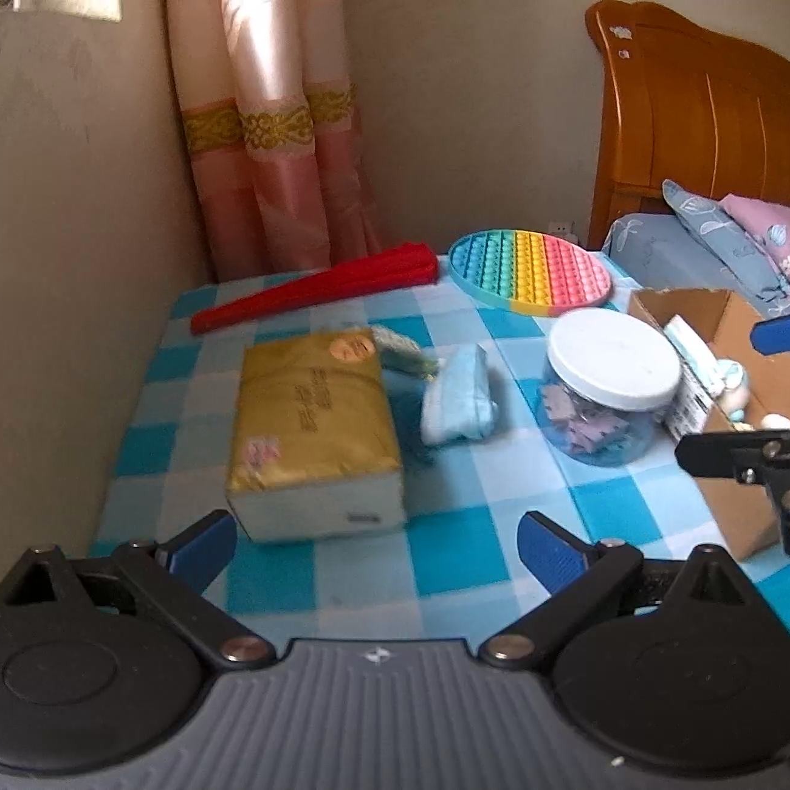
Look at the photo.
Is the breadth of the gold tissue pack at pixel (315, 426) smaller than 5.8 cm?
No
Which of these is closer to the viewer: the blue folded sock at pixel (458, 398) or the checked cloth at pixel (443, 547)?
The checked cloth
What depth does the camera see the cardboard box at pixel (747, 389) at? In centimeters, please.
~28.1 cm
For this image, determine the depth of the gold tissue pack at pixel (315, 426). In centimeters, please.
~25.4 cm
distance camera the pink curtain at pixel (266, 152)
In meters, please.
~0.475 m
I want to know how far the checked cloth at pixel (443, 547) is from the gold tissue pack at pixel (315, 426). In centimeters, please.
~10.5 cm
